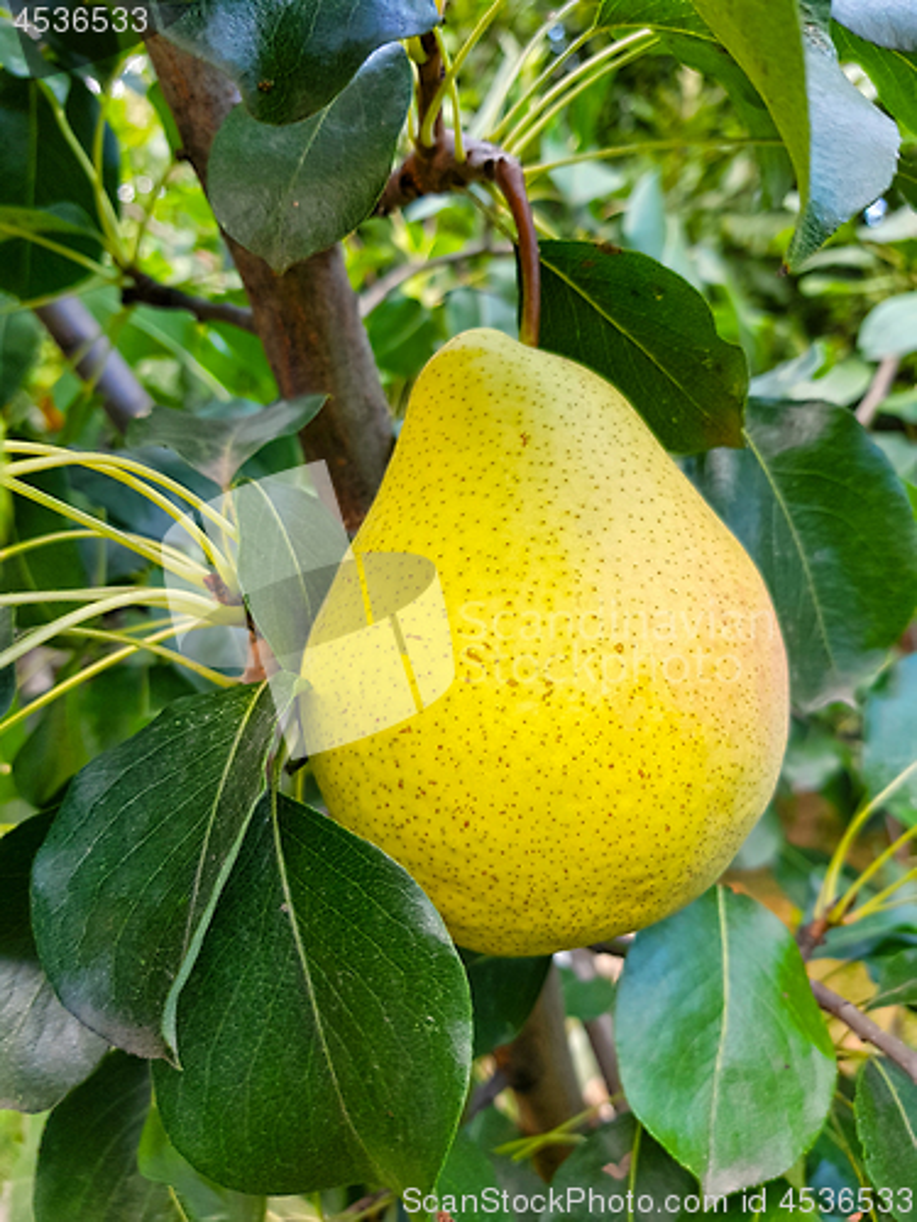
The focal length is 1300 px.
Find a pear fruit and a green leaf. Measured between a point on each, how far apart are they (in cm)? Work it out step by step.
Pear fruit: pixel (563, 663), depth ~ 19.8 cm
Green leaf: pixel (321, 1022), depth ~ 19.2 cm
Difference in the image plane ~ 6.4 cm
Depth difference = 19.8 - 19.2 = 0.6 cm
Total distance = sqrt(difference in the image plane**2 + depth difference**2) = sqrt(6.4**2 + 0.6**2) = 6.4 cm
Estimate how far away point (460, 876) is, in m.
0.206
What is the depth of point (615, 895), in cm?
20.8
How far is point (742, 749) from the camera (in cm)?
21.1
